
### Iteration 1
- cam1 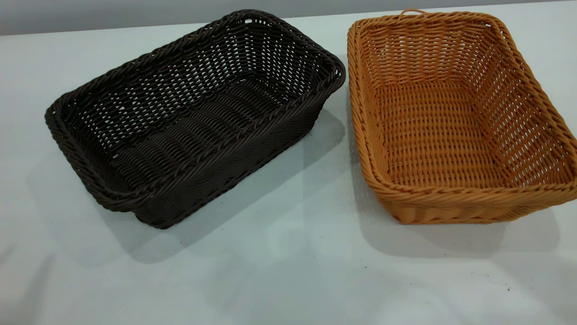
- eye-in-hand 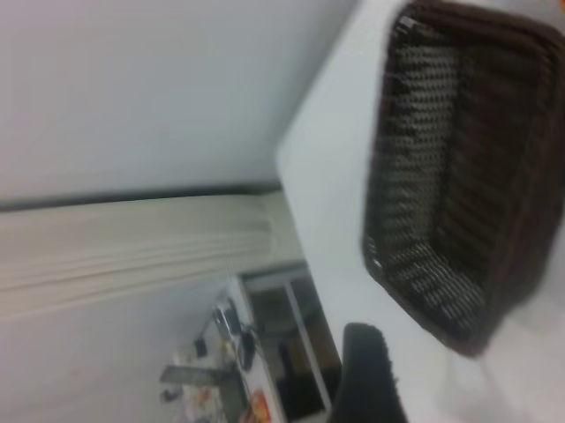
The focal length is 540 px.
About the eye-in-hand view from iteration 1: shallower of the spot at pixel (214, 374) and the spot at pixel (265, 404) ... the spot at pixel (265, 404)
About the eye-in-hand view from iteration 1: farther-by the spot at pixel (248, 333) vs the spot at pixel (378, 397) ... 111 centimeters

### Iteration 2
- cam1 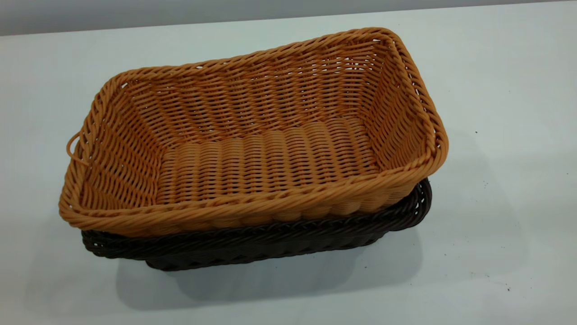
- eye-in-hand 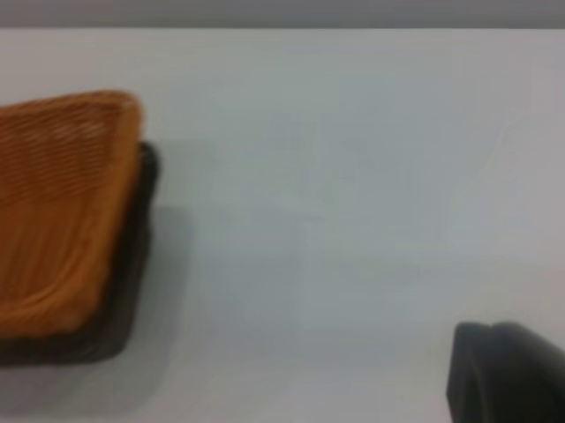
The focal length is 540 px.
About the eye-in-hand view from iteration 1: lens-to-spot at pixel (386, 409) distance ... 9 centimeters
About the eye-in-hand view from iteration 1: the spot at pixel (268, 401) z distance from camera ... 116 centimeters
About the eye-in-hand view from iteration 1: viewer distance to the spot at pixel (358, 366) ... 10 centimeters
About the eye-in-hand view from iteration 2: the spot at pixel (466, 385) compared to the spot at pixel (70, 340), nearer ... the spot at pixel (466, 385)
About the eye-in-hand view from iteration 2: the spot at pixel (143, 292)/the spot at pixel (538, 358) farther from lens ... the spot at pixel (143, 292)
